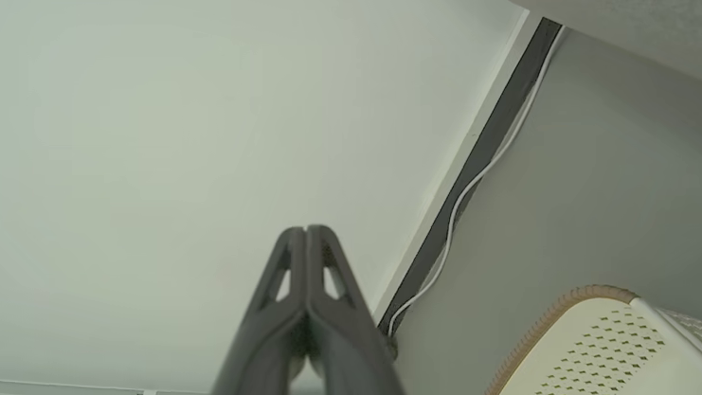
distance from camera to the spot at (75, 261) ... 68 cm
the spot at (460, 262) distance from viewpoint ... 70 cm
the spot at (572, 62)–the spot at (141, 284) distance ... 69 cm
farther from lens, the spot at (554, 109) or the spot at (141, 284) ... The spot at (141, 284)
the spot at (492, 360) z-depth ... 62 cm
